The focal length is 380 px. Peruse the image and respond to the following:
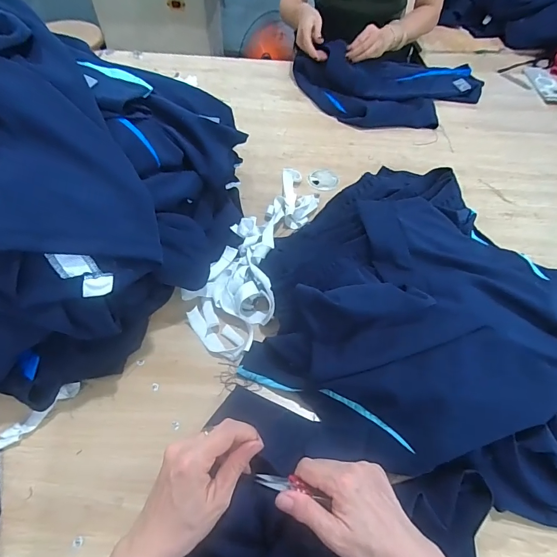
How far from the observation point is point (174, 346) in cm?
56.0

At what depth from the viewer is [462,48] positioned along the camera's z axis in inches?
46.99

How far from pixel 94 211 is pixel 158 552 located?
0.33 m

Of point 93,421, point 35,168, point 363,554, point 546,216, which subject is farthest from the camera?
point 546,216

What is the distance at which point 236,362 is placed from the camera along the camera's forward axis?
54.8 cm

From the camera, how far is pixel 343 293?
0.45m

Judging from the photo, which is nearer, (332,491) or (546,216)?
(332,491)

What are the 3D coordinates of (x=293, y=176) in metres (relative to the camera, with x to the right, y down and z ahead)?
(0.031, -0.206, 0.762)

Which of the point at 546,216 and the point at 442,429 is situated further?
the point at 546,216

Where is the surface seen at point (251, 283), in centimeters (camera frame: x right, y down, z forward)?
(-4.1, 0.8, 57.3)

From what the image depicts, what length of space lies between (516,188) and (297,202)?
0.45 meters

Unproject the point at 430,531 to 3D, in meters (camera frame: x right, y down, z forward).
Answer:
(0.167, 0.278, 0.414)

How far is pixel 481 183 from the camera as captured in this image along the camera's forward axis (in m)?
0.78

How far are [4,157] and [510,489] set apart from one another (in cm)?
66.8

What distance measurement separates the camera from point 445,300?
459 millimetres

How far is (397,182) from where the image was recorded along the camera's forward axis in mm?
594

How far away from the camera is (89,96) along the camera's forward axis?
44.1cm

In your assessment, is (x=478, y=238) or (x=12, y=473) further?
(x=478, y=238)

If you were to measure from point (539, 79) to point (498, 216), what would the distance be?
0.64m

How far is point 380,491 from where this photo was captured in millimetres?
338

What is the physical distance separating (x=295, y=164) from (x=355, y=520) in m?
0.66

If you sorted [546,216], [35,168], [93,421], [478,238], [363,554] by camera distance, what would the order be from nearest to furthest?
[363,554]
[35,168]
[93,421]
[478,238]
[546,216]

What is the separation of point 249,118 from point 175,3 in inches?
50.49
